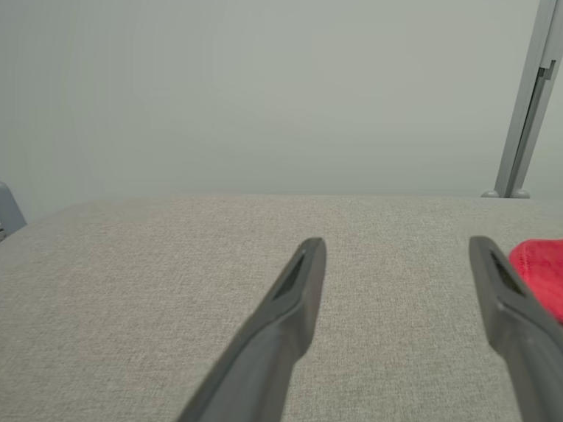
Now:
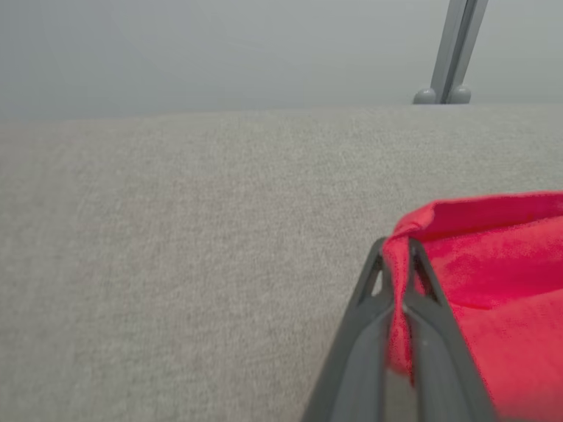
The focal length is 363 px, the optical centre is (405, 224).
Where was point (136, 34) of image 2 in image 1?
[288, 148]
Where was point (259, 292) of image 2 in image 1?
[371, 282]
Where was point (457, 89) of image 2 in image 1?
[518, 192]
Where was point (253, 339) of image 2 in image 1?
[367, 302]
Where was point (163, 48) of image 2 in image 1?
[303, 157]
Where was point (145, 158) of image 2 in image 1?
[306, 215]
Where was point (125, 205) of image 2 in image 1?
[298, 236]
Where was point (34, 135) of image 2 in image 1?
[243, 199]
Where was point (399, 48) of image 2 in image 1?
[469, 160]
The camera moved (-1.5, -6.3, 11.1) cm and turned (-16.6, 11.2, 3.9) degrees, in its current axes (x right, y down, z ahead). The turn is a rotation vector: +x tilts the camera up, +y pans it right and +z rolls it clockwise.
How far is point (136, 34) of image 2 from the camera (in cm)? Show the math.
Same point in image 1: (288, 148)
Lens distortion: too large to triangulate
Depth ≈ 43.2 cm
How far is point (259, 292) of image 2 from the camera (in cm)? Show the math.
Same point in image 1: (371, 282)
Lens distortion: small
With the camera's turn undone = (371, 282) rotated by (16.6, -11.2, -3.9) degrees = (298, 181)
Parallax in y = 181 - 292 = -111 px
Pixels from centre = 181 - 224 = -43 px
Depth = (focal length · move down - pixels from centre · move ahead) / parallax = (363 · (-6.3) - (-43) · 11.1) / (-111) = (-2286.9 - (-477.3)) / (-111) = -1809.6 / (-111) = 16.3 cm
